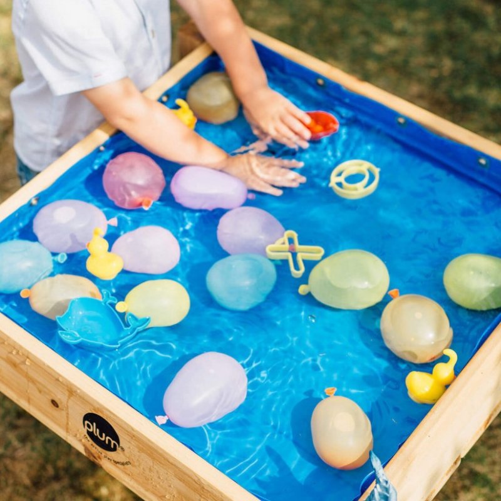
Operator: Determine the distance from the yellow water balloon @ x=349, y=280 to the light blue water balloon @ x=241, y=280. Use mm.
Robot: 136mm
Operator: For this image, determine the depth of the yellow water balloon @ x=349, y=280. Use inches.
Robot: 58.4in
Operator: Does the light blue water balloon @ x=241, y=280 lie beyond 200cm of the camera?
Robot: no
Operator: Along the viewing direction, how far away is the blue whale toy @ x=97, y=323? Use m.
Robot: 1.467m
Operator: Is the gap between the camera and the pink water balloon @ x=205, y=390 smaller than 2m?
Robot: yes
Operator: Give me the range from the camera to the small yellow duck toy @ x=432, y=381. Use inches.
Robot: 55.3in
